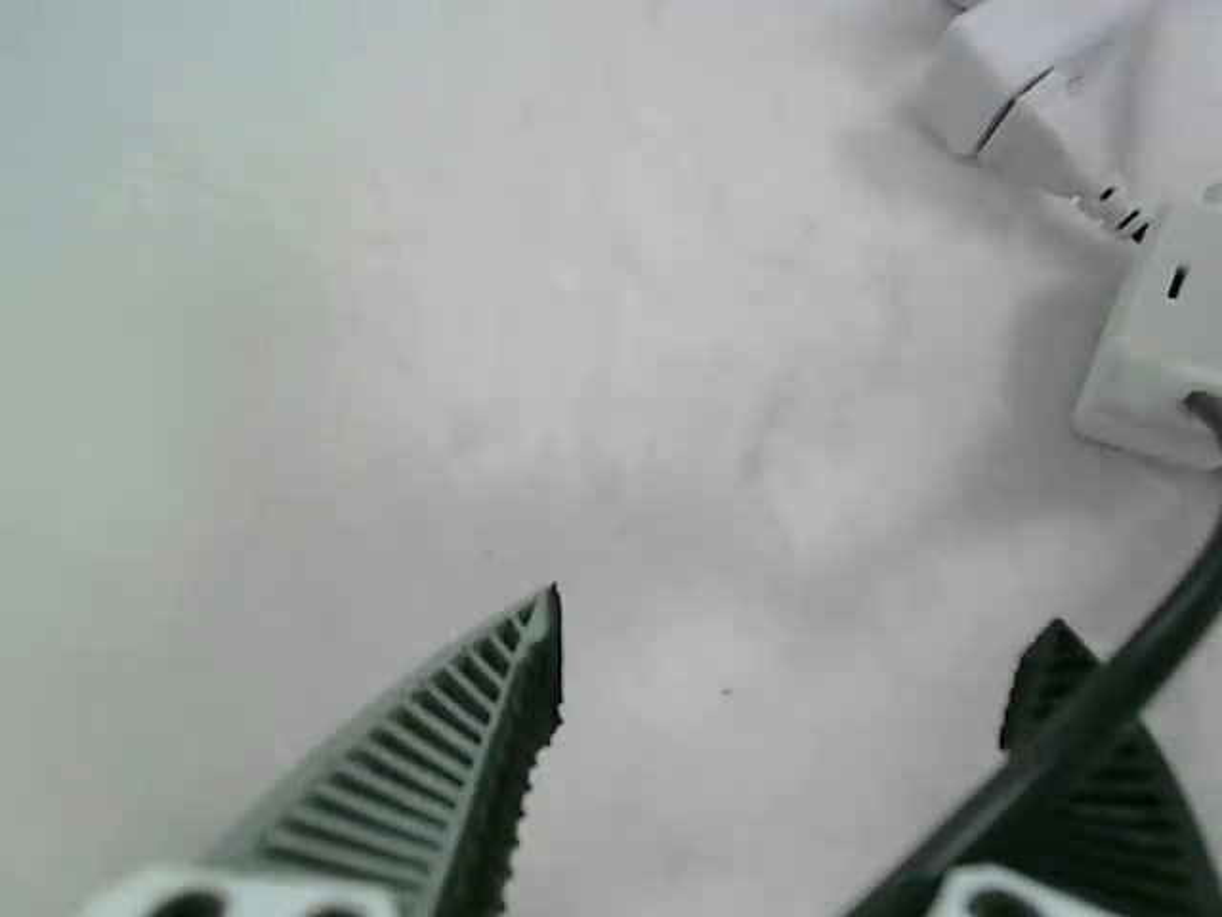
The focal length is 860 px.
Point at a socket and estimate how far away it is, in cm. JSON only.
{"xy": [1156, 352], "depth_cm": 16.7}
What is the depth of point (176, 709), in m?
0.192
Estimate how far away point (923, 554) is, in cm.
18.3
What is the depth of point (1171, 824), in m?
0.080
